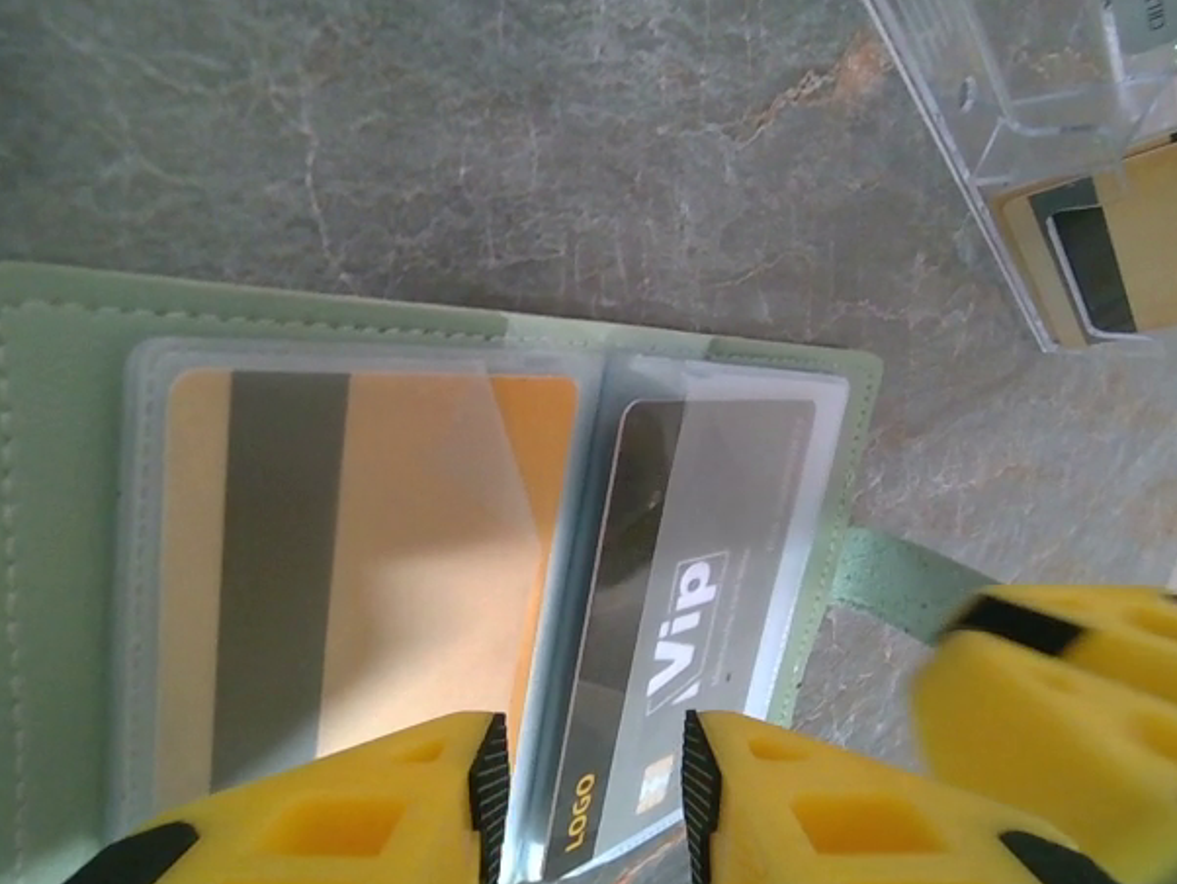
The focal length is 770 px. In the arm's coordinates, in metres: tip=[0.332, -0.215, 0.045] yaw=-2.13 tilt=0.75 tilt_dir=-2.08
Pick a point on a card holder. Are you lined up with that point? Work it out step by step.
Card holder: at (47, 575)
Spot straight below the gripper: (474, 651)
Offset right in the image ≈ -0.044 m
Offset up in the image ≈ 0.028 m
Image right, in the arm's axes = (cos(yaw), sin(yaw)) = (cos(-2.13), sin(-2.13)) = (-0.531, -0.848)
Image up, in the arm's axes = (-sin(yaw), cos(yaw)) = (0.848, -0.531)
Move = offset right · image right + offset up · image up = -0.044 · (-0.531, -0.848) + 0.028 · (0.848, -0.531) = (0.047, 0.022) m
Goal = tip + move = (0.332, -0.215) + (0.047, 0.022) = (0.379, -0.193) m
Length of the move = √(0.047² + 0.022²) = 0.052 m
Lined up (within 0.02 m)? 0.052 ≥ 0.02, so no
